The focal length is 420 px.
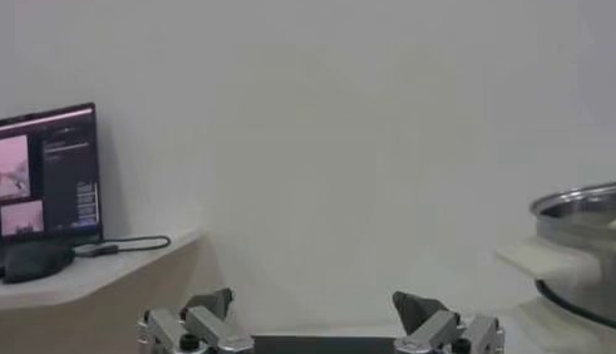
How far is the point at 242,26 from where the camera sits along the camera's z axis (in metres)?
0.773

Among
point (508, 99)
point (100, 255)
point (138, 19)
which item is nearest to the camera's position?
point (100, 255)

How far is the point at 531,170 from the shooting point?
690 mm

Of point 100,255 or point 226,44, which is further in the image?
point 226,44

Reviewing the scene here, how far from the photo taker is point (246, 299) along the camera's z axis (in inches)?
30.44

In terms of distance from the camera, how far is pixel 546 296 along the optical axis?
350 millimetres

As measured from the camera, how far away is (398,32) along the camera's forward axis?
726 mm

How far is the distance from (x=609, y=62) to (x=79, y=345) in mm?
1096

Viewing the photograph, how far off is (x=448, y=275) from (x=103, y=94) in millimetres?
740

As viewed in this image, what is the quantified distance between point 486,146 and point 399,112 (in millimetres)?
154

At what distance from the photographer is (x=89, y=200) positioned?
0.752m

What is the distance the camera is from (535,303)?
366 millimetres

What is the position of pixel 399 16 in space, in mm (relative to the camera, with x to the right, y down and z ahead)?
(156, -271, 726)

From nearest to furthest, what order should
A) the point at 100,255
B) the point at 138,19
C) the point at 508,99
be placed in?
1. the point at 100,255
2. the point at 508,99
3. the point at 138,19

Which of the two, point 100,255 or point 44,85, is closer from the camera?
point 100,255

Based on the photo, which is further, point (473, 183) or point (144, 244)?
point (473, 183)

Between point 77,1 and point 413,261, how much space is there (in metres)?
0.823

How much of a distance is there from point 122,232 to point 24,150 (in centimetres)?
24.8

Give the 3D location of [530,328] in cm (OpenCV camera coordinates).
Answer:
(18.1, 12.3, 33.4)

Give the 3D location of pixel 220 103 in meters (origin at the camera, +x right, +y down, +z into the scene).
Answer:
(-0.165, -0.136, 0.780)

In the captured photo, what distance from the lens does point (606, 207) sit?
42.9 centimetres

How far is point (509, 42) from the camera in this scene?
695 mm

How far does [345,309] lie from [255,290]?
172 mm
